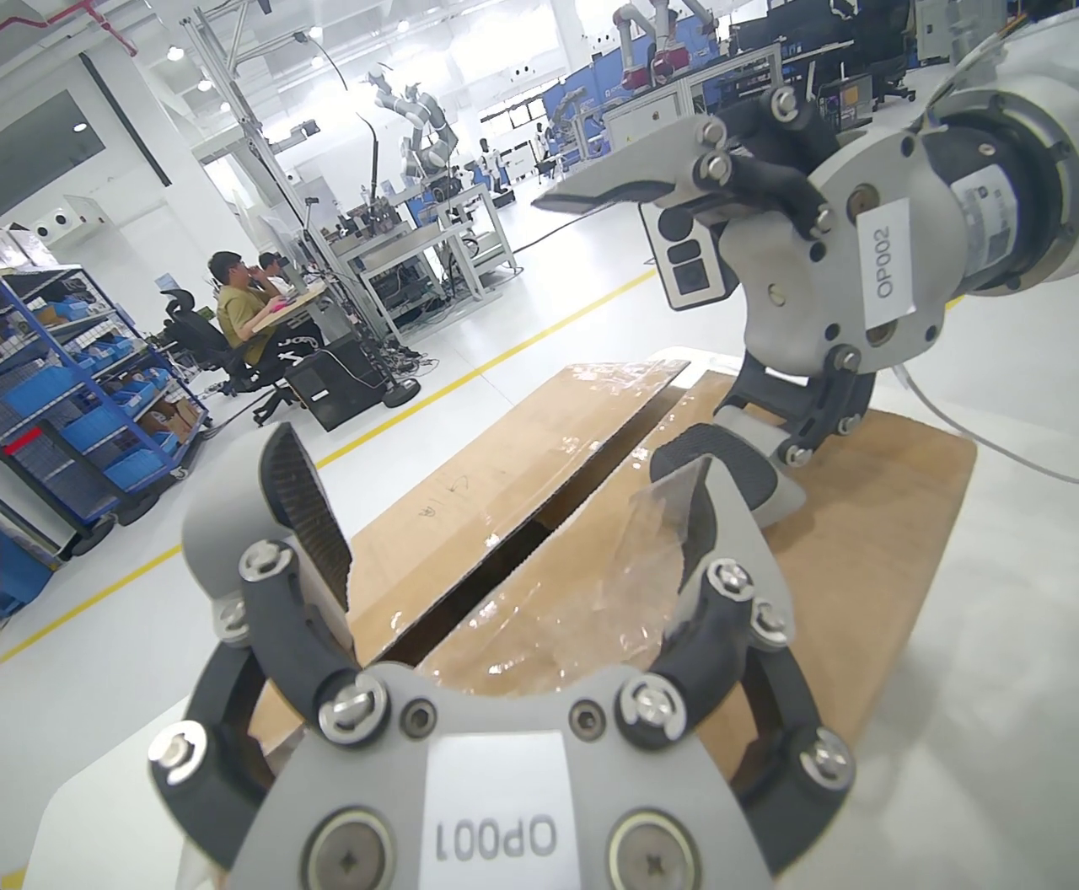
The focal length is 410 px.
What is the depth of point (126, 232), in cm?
426.1
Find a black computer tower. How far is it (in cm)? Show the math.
Position in the image: (335, 381)
Edge pixels: (307, 405), (370, 360)
Size in pixels = sqrt((370 - 307)**2 + (405 - 360)**2) = 77 px
Physical size ~ 48.8 cm
Depth = focal length * physical size / size in pixels = 410 * 48.8 / 77 = 259.8 cm
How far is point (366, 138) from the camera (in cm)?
503.2
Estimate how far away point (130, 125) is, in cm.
371.3
